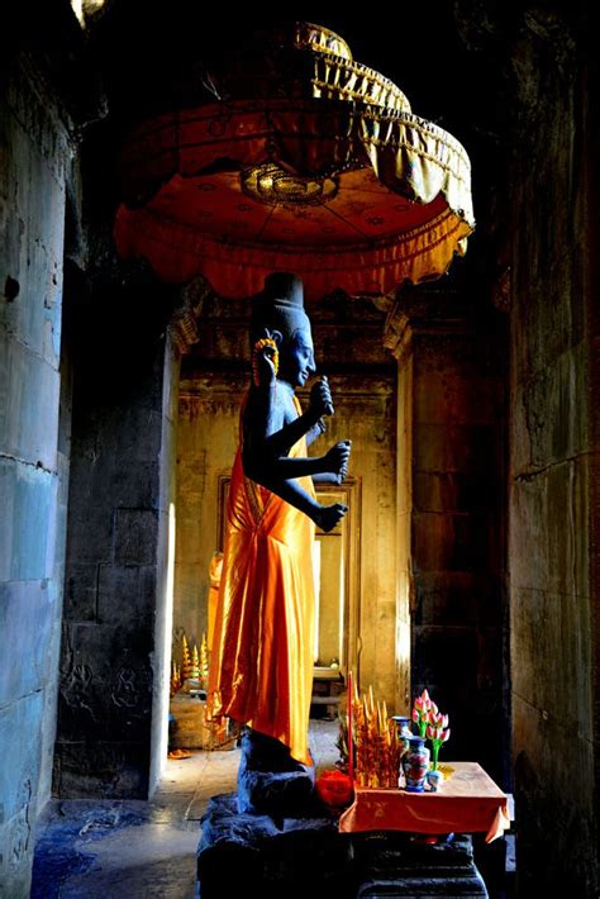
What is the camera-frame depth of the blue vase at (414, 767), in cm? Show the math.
Edge pixels: (415, 735), (415, 792)
Real span across the view ≈ 33.7 cm
Span in pixels = 792 - 735 = 57 px
Focal length ≈ 840 px
Distance from the camera = focal length × real span / span in pixels = 840 × 33.7 / 57 = 496.6 cm
